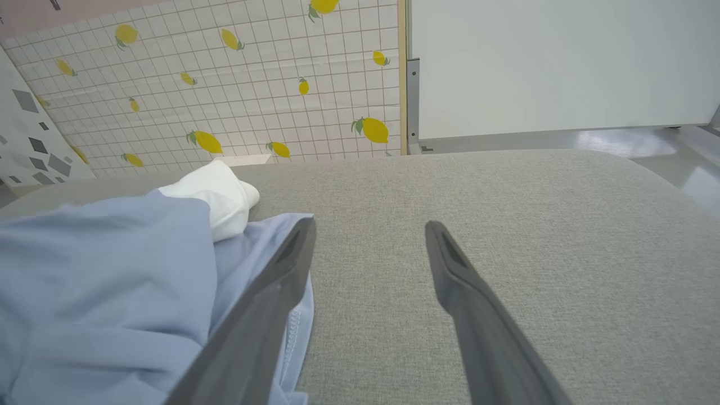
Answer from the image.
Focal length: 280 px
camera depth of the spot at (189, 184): 0.256 meters
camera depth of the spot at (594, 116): 1.005 meters
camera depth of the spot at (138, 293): 0.172 meters
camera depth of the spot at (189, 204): 0.214 meters
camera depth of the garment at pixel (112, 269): 0.176 meters
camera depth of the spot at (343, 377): 0.178 meters
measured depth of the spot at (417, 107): 1.028 meters
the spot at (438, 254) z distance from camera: 0.090 meters
